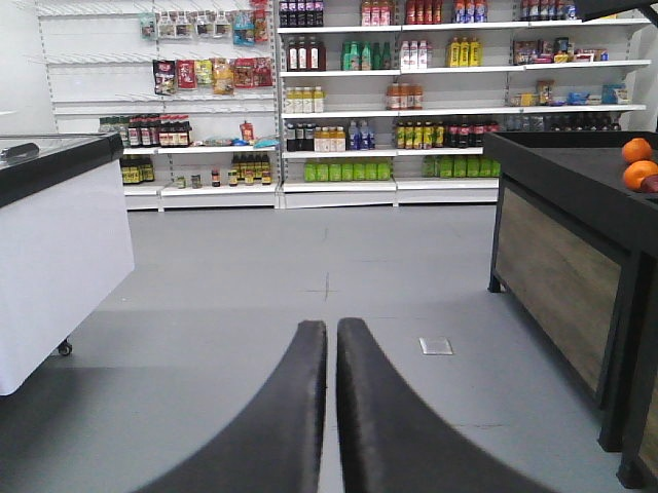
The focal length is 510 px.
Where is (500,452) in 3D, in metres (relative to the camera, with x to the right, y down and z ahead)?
(0.489, 0.622, 1.430)

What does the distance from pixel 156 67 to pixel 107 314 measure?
7.775 ft

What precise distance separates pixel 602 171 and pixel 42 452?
1.90 m

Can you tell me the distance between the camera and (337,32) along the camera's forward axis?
3814 mm

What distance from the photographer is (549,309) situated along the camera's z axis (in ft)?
5.79

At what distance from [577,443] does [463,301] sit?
0.93 meters

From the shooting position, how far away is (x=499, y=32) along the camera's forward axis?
3884mm

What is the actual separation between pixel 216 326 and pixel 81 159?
0.92 m

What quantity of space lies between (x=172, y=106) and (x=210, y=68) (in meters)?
0.44

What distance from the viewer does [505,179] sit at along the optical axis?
2.17m

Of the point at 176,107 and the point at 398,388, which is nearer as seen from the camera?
the point at 398,388

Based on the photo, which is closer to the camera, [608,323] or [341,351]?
[341,351]

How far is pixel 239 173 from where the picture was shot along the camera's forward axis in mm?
4042

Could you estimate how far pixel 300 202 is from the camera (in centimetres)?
394.9

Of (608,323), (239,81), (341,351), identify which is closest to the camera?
(341,351)

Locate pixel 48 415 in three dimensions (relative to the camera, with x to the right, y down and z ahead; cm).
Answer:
(-87.5, 58.8, 162.8)

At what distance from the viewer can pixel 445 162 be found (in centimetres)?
404.9

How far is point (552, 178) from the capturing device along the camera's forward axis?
151.2cm

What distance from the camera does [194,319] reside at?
7.314 feet

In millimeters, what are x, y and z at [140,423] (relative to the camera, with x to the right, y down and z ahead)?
(-569, 597, 1580)

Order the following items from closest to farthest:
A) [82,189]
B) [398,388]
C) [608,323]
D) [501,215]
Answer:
[398,388] → [608,323] → [82,189] → [501,215]

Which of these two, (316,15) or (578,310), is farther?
(316,15)

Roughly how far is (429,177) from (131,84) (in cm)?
248.9
